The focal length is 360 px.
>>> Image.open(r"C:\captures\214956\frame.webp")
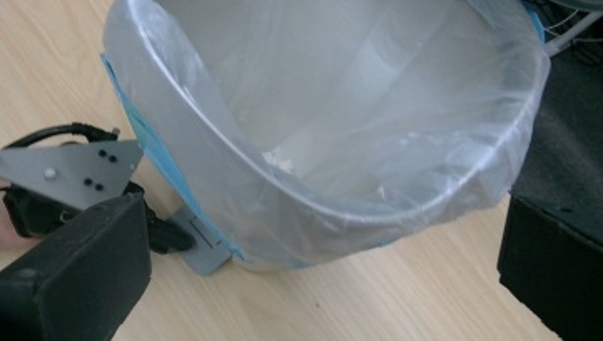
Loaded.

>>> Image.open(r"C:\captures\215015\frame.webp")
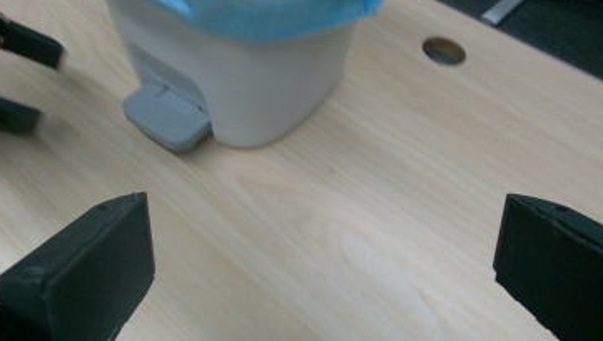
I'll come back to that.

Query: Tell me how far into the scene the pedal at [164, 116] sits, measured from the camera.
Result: 28.0 cm
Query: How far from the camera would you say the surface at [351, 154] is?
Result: 31.5 cm
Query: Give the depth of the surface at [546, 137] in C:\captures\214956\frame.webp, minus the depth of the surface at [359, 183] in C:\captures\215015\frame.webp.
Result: 105.0 cm
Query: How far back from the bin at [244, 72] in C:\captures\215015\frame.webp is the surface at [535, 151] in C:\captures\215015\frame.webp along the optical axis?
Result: 10.9 cm
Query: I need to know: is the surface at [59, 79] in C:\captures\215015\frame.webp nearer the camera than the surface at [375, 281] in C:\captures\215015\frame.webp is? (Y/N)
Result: N
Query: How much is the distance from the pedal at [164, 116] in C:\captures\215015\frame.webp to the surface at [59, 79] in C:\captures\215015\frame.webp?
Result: 13.2 cm
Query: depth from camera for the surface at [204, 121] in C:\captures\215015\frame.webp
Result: 28.6 cm
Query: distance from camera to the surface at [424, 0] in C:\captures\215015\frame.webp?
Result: 46.0 cm
